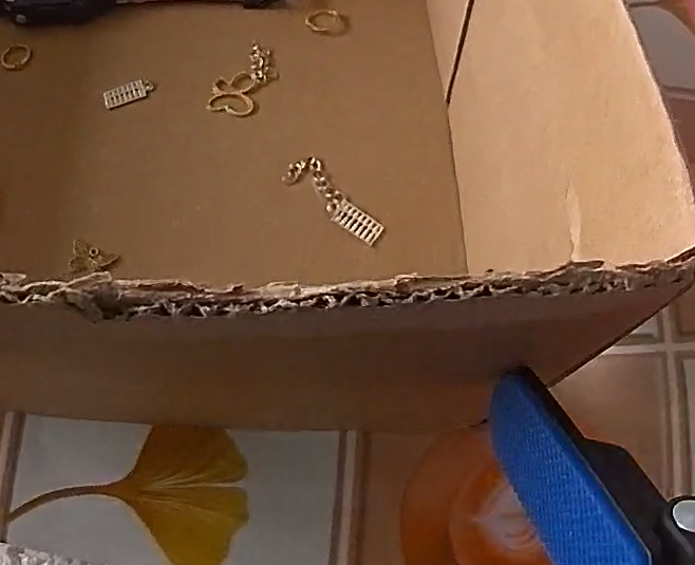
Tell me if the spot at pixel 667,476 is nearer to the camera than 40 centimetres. Yes.
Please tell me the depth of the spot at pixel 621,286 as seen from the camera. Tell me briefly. The camera is 7.6 centimetres from the spot at pixel 621,286.
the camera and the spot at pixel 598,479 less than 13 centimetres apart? Yes.
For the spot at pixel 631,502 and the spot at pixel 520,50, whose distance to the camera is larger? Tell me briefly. That's the spot at pixel 520,50.
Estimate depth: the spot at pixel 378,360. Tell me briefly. Estimated at 10.1 centimetres.
